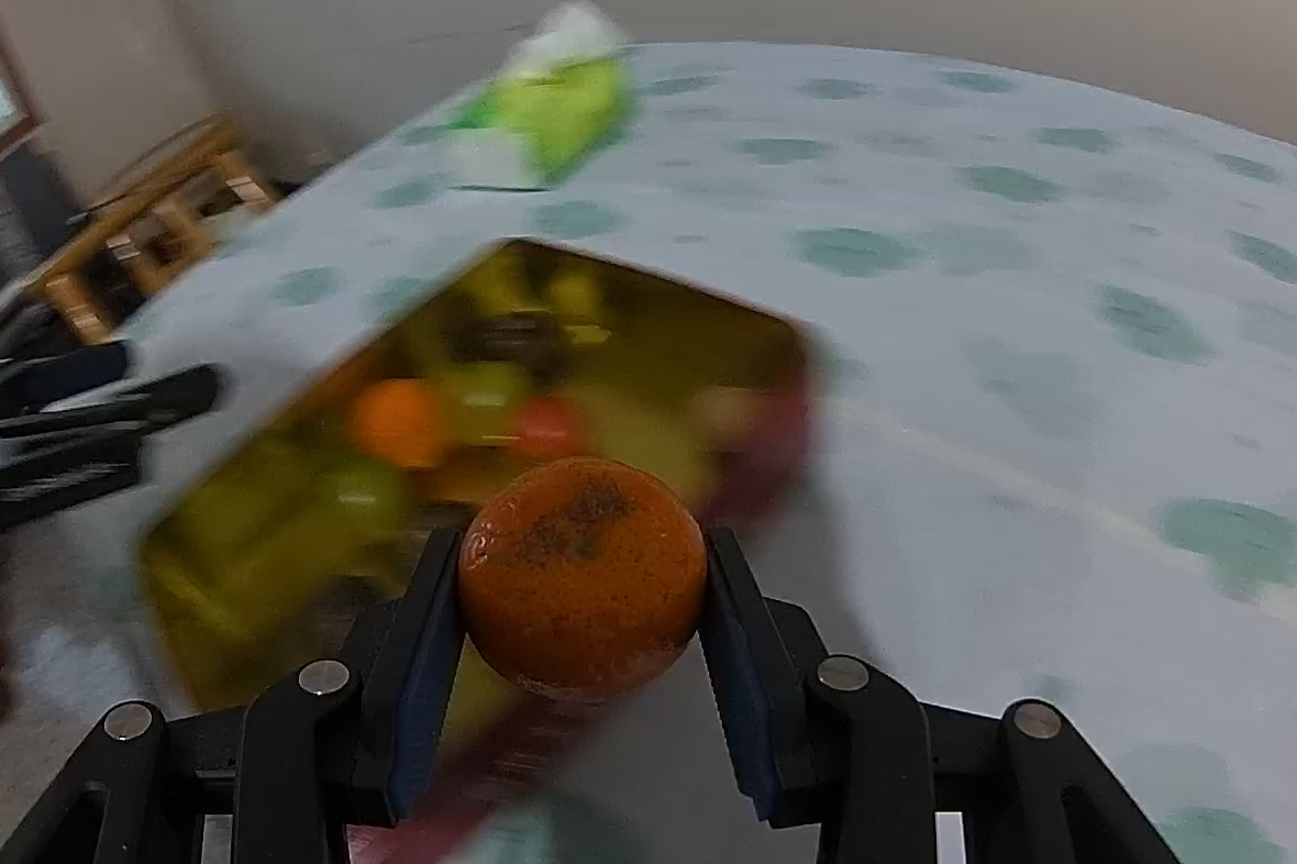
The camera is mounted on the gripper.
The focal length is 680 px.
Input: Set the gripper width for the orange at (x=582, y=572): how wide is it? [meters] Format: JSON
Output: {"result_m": 0.038}
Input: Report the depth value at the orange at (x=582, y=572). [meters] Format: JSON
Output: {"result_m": 0.096}
